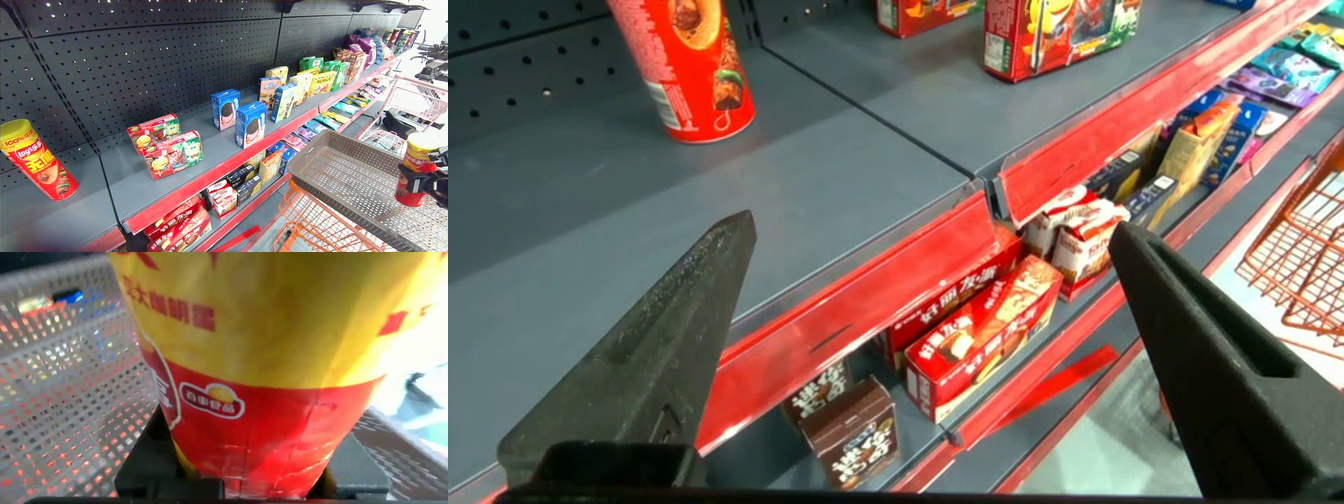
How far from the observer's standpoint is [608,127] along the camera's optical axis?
0.357 m

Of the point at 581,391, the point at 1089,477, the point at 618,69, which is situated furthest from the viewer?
the point at 1089,477

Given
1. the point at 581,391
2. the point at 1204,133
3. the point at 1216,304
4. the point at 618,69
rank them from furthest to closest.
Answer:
the point at 1204,133 > the point at 618,69 > the point at 1216,304 > the point at 581,391

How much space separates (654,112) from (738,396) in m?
0.255

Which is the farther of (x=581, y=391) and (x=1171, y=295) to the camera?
(x=1171, y=295)

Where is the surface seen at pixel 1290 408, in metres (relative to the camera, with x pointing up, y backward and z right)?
(-0.023, -0.073, 0.063)

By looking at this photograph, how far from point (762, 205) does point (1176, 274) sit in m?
0.234

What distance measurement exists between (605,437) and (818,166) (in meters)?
0.259

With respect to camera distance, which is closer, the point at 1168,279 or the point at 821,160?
the point at 1168,279

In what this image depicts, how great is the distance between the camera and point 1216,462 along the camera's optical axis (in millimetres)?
84

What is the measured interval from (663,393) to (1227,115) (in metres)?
0.928

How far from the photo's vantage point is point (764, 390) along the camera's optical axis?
0.235m

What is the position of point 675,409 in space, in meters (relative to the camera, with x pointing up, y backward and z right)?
(-0.026, -0.083, -0.038)

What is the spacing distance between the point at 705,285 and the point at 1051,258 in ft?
2.210

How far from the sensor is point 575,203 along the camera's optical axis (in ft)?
0.973

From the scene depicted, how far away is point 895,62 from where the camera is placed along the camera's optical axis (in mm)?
405

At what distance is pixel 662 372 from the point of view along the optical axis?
78 mm

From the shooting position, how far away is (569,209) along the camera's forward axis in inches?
11.56

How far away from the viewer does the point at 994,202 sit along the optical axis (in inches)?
11.86

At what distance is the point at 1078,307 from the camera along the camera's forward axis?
70.6 cm

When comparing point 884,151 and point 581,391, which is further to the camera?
point 884,151

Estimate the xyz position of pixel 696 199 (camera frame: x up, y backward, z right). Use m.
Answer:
(0.039, -0.292, -0.121)
